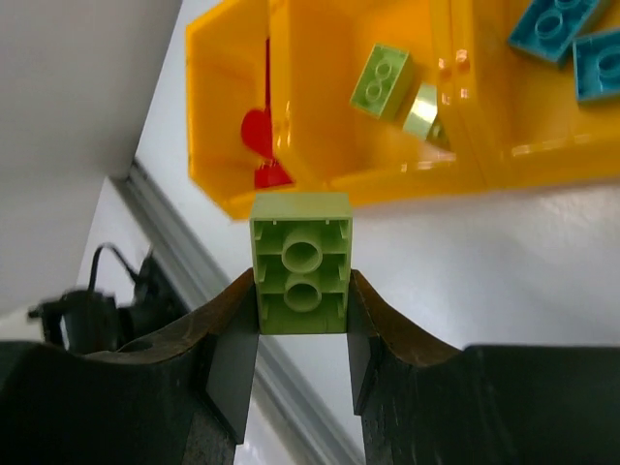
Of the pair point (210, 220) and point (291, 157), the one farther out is point (210, 220).
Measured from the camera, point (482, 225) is 0.25 metres away.
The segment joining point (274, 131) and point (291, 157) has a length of 0.02 metres.
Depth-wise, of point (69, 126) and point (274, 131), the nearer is point (274, 131).
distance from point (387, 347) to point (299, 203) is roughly 0.06 metres
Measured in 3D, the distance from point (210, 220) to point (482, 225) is 0.31 metres.
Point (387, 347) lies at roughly 0.07 metres from the camera.
